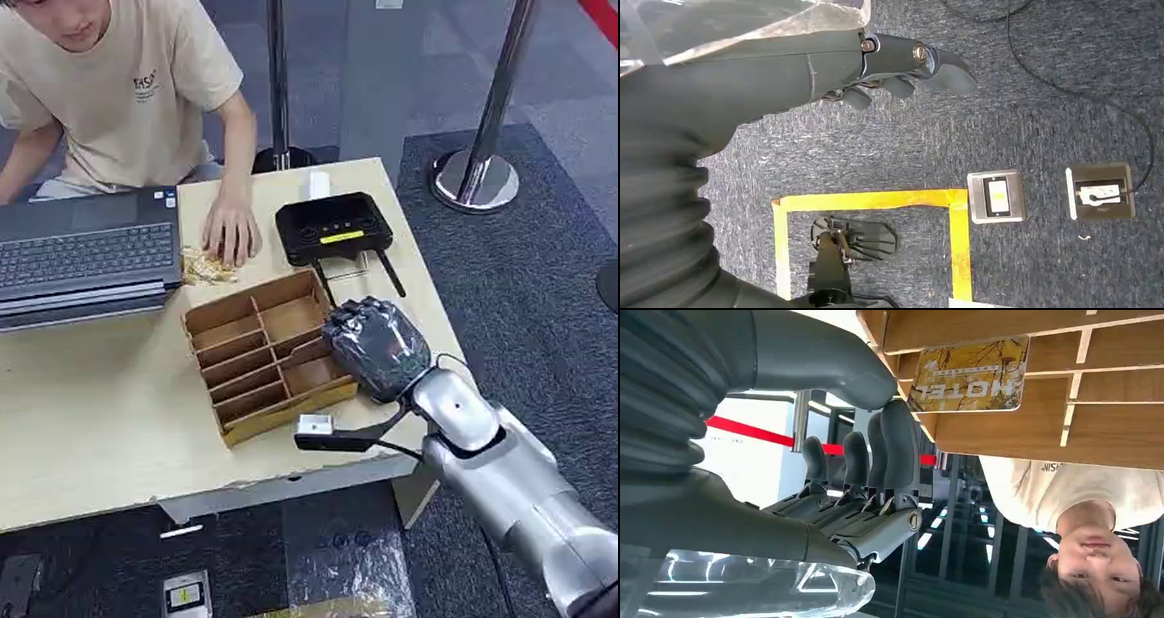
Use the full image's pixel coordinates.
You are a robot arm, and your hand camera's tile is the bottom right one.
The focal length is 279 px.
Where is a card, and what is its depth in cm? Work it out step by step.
Location: (969, 374)
Edges: (914, 376), (1024, 373)
Span in the image = sqrt((1024 - 914)^2 + (376 - 373)^2) = 110 px
True span: about 5.3 cm
Depth = focal length * true span / span in the image = 279 * 5.3 / 110 = 13.4 cm
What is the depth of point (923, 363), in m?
0.148
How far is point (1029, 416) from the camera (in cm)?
20.6
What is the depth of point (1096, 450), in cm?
18.5
